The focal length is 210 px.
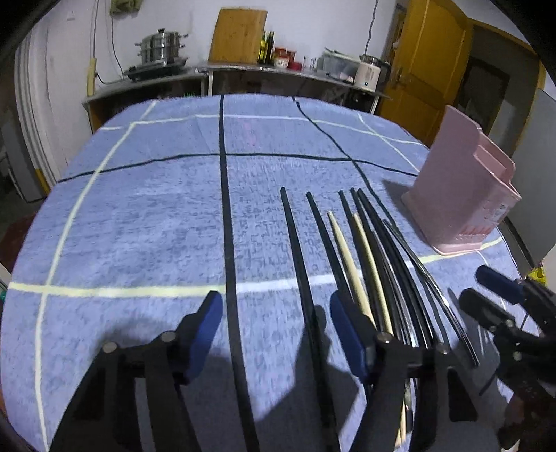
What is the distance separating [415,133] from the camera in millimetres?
1356

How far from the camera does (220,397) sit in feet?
0.294

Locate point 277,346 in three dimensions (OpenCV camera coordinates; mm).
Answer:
(2, 63, 114)

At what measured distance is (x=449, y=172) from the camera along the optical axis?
158 millimetres

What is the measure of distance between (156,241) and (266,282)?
0.088 meters

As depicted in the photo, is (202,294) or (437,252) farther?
(437,252)

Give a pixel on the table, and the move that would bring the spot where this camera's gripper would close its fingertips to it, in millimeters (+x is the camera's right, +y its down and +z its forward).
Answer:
(139, 209), offset (-119, -61, 29)

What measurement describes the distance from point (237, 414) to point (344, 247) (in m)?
0.141

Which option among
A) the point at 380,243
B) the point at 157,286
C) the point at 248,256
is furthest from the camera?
the point at 380,243

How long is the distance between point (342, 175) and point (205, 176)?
6.07 inches

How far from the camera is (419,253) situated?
17.7cm

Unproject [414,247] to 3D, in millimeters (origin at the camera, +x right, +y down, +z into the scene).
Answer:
(140, 8, 182)

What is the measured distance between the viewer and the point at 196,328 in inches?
3.11

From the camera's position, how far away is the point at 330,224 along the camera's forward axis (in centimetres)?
18.4

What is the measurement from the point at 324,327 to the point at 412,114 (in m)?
1.825

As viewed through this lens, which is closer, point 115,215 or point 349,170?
point 115,215

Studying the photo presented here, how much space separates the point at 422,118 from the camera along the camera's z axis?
1.235 m

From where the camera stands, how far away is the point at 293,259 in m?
0.154
